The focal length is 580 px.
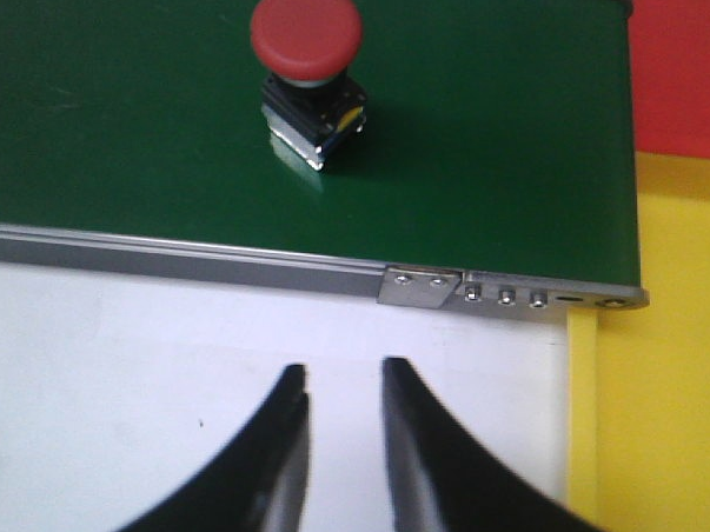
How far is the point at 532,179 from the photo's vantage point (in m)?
0.262

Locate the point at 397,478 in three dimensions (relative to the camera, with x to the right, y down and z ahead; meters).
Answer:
(0.007, 0.036, 0.101)

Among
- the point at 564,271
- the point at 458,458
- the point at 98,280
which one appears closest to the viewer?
the point at 458,458

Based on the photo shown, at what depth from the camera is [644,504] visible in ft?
0.947

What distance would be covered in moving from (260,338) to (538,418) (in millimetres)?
147

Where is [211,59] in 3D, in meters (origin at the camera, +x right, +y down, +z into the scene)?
(-0.068, -0.098, 0.273)

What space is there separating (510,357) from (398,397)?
0.224m

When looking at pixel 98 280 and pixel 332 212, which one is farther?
pixel 98 280

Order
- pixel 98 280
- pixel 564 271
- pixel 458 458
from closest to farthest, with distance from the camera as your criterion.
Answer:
pixel 458 458
pixel 564 271
pixel 98 280

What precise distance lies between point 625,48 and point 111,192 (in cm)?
25.1

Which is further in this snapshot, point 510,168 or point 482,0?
point 482,0

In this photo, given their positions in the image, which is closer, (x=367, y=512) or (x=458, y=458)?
(x=458, y=458)

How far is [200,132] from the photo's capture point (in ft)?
0.862

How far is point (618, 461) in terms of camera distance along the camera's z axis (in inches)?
11.55

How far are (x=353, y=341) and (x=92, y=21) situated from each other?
0.204 m

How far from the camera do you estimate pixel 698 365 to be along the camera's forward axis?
309 mm

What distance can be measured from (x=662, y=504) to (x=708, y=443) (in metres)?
0.039

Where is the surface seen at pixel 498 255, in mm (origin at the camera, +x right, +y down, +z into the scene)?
(62, -4, 251)

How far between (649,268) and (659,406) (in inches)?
2.87

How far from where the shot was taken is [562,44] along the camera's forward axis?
281mm

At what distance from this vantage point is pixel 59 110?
26.3 cm

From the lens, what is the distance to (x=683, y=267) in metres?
0.324

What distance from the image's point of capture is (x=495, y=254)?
25.1cm
